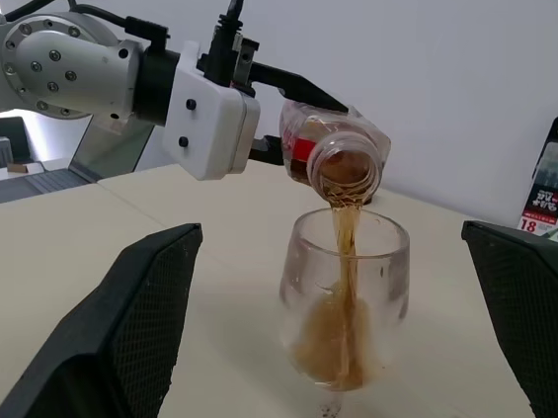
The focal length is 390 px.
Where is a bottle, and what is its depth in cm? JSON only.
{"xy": [335, 153], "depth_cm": 19.0}
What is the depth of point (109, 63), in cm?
20.9
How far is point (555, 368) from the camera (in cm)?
6.7
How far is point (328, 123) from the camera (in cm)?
19.8
